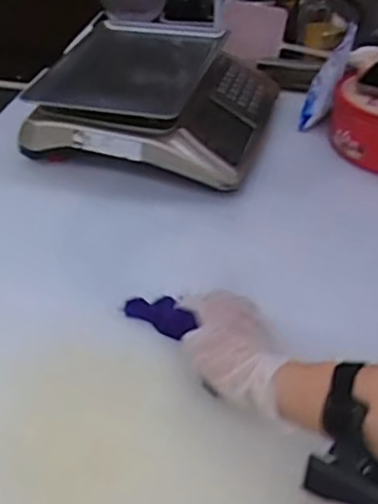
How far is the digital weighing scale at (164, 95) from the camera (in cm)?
104.3
